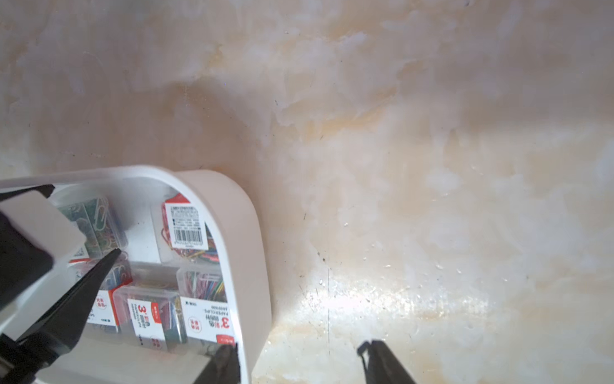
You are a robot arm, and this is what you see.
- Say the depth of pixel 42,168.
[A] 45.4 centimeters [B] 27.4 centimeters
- B
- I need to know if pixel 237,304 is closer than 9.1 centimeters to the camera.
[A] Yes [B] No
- B
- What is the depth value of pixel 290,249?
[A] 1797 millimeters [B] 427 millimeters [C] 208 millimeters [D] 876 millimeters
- C
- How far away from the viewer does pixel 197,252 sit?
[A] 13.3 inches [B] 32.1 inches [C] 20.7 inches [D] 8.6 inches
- D
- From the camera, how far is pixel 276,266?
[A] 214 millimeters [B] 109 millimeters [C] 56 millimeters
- A
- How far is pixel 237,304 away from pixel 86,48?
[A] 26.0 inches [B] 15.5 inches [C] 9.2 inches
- C
